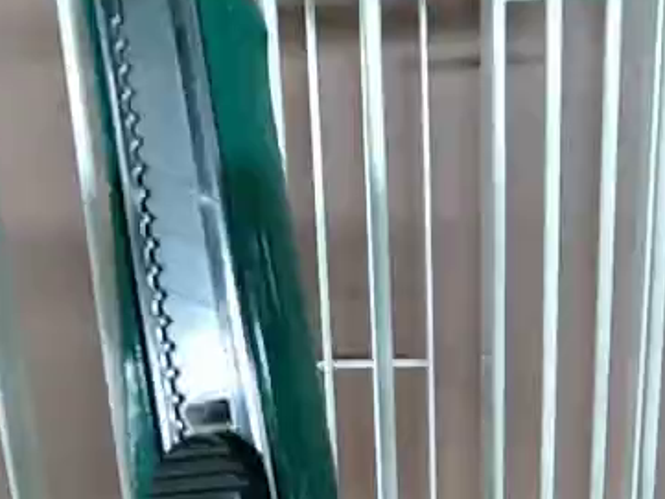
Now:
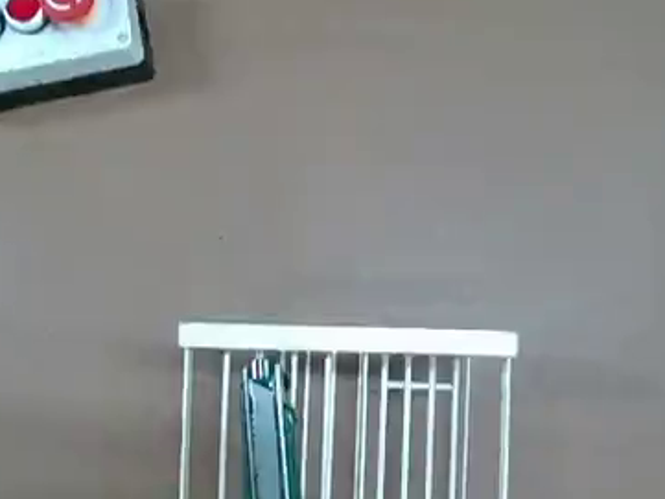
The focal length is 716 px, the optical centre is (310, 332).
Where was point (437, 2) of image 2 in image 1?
out of view
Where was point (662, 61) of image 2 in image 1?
out of view
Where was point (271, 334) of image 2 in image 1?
out of view
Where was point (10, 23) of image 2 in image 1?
out of view
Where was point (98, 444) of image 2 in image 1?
out of view
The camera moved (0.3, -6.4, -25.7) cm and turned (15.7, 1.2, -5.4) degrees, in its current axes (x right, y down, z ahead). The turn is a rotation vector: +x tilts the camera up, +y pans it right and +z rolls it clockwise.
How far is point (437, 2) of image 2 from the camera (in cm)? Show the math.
In image 1: out of view, so can't triangulate
Estimated depth ≈ 55.0 cm
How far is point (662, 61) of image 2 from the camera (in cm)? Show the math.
In image 1: out of view, so can't triangulate
Estimated depth ≈ 54.0 cm
